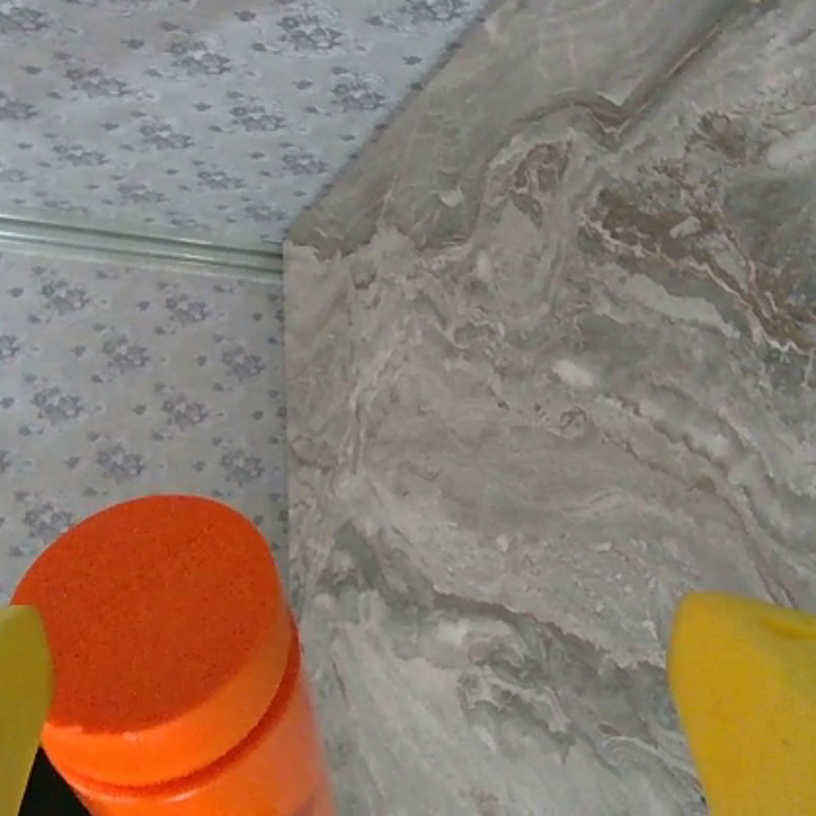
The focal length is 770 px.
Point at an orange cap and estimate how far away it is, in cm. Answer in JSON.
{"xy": [159, 596], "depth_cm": 13.7}
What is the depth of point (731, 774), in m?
0.081
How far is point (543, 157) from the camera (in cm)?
44.3
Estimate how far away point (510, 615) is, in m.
0.437
